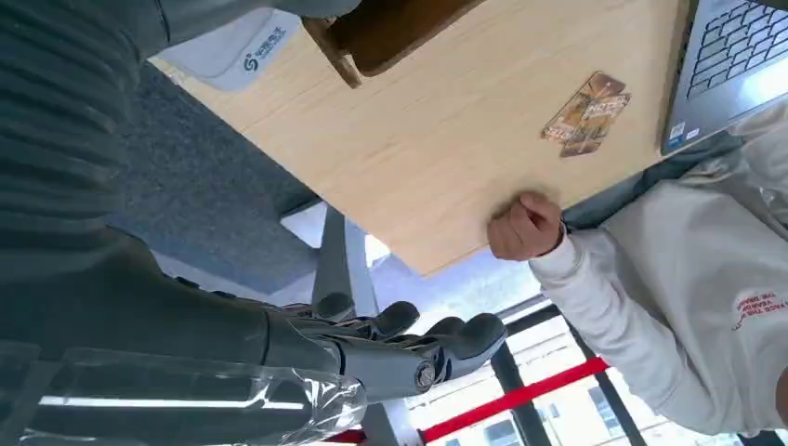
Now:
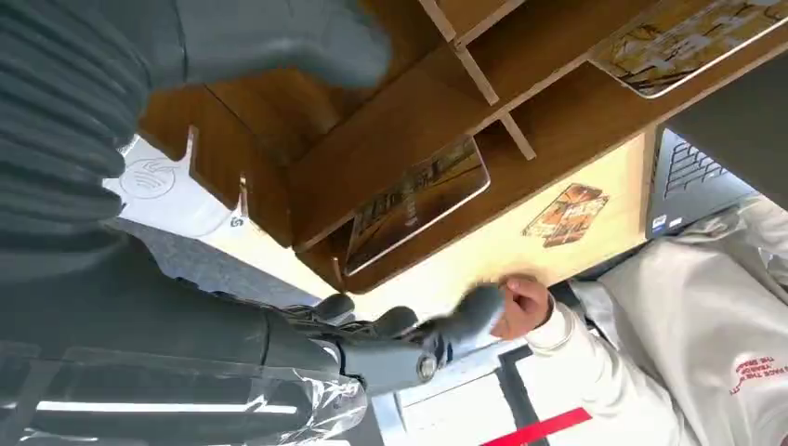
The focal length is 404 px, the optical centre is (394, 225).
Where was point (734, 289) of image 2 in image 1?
[736, 228]
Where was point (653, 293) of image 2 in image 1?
[656, 235]
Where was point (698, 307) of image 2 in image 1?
[700, 247]
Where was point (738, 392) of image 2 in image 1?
[739, 329]
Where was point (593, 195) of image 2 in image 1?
[615, 90]
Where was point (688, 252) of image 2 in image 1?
[690, 194]
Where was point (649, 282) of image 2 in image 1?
[651, 223]
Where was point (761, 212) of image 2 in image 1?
[766, 146]
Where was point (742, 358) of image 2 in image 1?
[743, 295]
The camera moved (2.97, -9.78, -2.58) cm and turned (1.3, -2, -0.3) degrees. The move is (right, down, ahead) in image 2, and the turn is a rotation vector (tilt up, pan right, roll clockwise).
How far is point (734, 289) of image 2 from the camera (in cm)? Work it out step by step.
Same point in image 1: (736, 228)
Lens distortion: small
Corrected for the turn = (736, 228) rotated by (-1.3, 2, 0.3) degrees = (761, 239)
Parallax in y = 239 − 289 = -50 px
Pixels from centre = 239 − 225 = 14 px
Depth = (focal length × move down − pixels from centre × move ahead) / parallax = (404 × (-9.78) − 14 × (-2.58)) / (-50) = (-3951.12 − (-36.12)) / (-50) = -3915 / (-50) = 78.3 cm
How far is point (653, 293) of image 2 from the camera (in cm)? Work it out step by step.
Same point in image 1: (656, 235)
Lens distortion: small
Corrected for the turn = (656, 235) rotated by (-1.3, 2, 0.3) degrees = (677, 246)
Parallax in y = 246 − 293 = -47 px
Pixels from centre = 246 − 225 = 21 px
Depth = (focal length × move down − pixels from centre × move ahead) / parallax = (404 × (-9.78) − 21 × (-2.58)) / (-47) = (-3951.12 − (-54.18)) / (-47) = -3896.94 / (-47) = 82.9 cm
